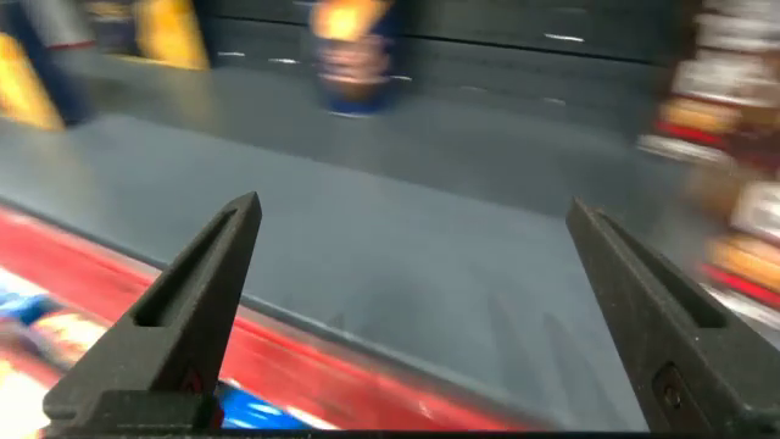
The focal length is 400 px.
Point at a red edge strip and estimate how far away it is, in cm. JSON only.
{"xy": [55, 264], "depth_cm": 24.6}
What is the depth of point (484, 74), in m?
0.42
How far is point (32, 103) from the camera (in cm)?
35.9
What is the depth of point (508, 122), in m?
0.38
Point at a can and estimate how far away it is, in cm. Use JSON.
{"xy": [354, 23], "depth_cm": 32.9}
